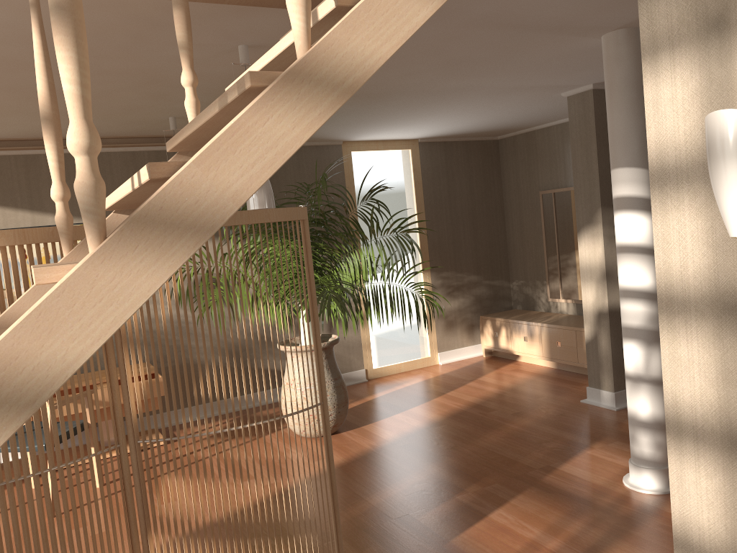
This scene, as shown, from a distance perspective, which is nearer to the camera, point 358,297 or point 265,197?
point 265,197

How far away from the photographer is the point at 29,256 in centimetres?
203

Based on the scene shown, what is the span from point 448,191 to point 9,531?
18.2 feet

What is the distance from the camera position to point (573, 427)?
4484mm

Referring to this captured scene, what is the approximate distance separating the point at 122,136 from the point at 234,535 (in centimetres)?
388

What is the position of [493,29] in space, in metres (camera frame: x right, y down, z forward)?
(0.59, -1.16, 3.00)

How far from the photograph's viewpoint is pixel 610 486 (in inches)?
137

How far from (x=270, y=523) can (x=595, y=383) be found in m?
2.78

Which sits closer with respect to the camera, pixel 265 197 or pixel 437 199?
pixel 265 197

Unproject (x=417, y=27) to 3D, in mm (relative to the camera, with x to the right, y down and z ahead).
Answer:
(103, -526, 1347)

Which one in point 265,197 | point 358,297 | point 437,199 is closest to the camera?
point 265,197

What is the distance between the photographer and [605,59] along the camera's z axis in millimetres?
3300

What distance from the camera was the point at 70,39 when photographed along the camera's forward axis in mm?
1046

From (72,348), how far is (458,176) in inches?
244

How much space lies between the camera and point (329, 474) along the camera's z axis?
2.55m

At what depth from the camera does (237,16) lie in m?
2.71

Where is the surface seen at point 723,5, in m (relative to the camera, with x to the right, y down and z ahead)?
(0.82, -0.62, 1.47)

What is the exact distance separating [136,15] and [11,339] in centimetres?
198

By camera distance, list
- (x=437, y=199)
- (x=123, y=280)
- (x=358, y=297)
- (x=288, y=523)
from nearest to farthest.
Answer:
1. (x=123, y=280)
2. (x=288, y=523)
3. (x=358, y=297)
4. (x=437, y=199)

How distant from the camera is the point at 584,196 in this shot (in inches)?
190

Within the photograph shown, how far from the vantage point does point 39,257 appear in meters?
2.05

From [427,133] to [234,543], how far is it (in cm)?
478

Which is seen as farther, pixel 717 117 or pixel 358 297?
pixel 358 297
